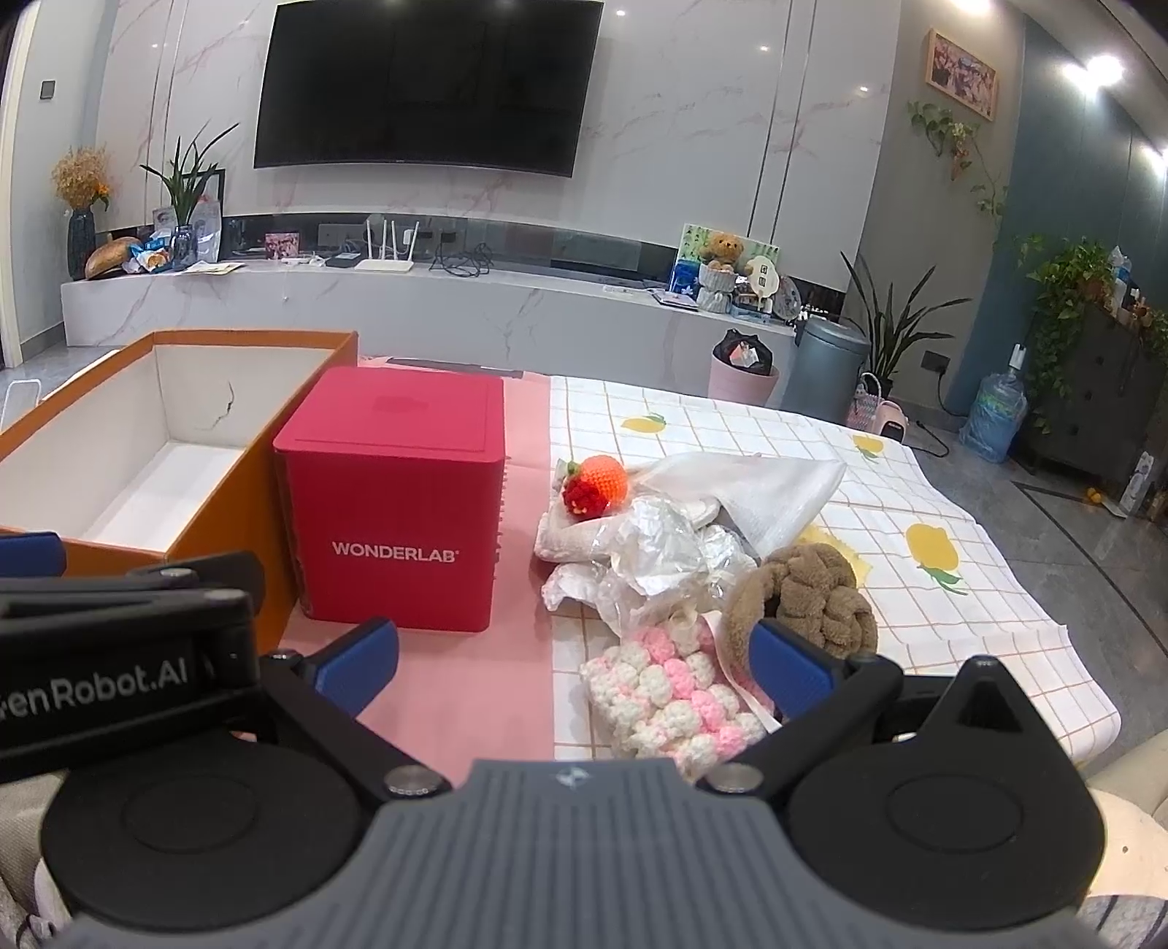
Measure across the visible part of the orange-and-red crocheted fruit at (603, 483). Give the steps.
Physical size ~ 5.1 cm
Edge pixels: (562, 498), (627, 476)
Size in pixels = sqrt((627 - 562)**2 + (498 - 476)**2) = 69 px
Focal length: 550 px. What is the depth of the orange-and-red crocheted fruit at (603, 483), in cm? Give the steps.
Depth = focal length * physical size / size in pixels = 550 * 5.1 / 69 = 40.7 cm
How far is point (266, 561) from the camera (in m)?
0.24
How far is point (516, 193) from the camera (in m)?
1.67
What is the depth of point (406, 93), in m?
1.37
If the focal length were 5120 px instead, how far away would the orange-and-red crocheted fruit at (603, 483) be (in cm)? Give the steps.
Depth = focal length * physical size / size in pixels = 5120 * 5.1 / 69 = 378.4 cm
